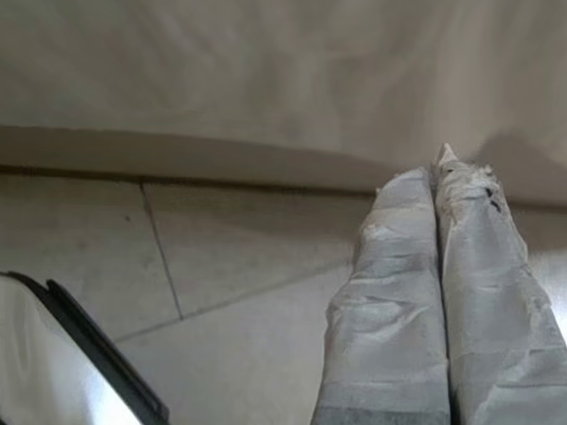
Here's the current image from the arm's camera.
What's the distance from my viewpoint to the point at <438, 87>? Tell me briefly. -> Close to 15.8 inches.
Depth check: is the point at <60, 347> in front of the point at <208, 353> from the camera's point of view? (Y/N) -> Y
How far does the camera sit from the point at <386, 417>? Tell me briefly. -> It's roughly 3.1 inches from the lens.
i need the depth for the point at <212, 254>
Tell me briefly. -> Estimated at 28.3 inches.
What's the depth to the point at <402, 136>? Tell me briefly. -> 18.4 inches from the camera.
